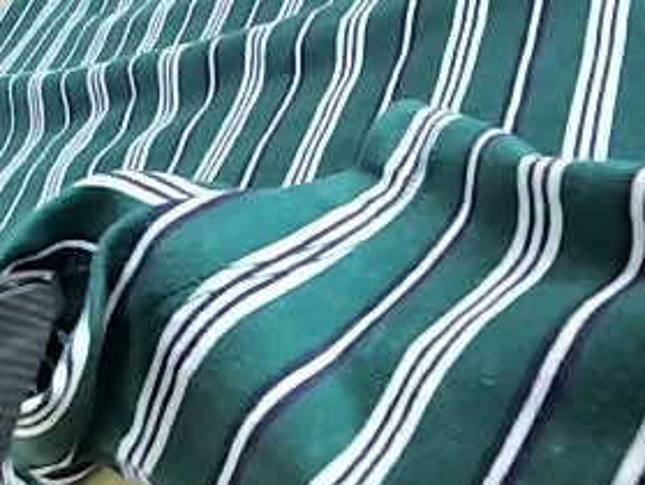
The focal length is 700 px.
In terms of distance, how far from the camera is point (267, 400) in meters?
0.127

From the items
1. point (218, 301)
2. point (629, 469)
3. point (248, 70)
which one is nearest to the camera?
point (629, 469)

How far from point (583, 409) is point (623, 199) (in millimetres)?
35

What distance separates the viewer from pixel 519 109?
154mm

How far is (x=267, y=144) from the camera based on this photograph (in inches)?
7.83

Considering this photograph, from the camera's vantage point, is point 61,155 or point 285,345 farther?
point 61,155

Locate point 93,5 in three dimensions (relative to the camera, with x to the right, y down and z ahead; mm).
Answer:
(-110, -115, 344)

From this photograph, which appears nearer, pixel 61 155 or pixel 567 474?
pixel 567 474

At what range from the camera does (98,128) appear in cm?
25.4

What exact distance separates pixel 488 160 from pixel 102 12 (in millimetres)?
251

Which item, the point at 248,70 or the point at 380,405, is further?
the point at 248,70

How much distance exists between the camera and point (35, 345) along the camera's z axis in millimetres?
91

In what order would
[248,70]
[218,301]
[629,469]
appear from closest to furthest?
[629,469] → [218,301] → [248,70]

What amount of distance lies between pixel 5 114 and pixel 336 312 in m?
0.211

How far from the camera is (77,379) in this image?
141 millimetres

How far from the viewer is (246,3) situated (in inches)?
10.25

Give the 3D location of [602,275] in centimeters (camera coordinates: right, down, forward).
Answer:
(4.8, 0.6, 11.7)

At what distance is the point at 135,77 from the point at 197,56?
1.10 inches

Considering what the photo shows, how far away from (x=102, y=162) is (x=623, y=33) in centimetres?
16.8

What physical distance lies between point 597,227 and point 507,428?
0.038 meters

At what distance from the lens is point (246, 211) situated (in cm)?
14.6

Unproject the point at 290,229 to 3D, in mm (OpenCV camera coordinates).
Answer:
(-7, -3, 145)

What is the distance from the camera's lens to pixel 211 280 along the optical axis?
0.451 ft
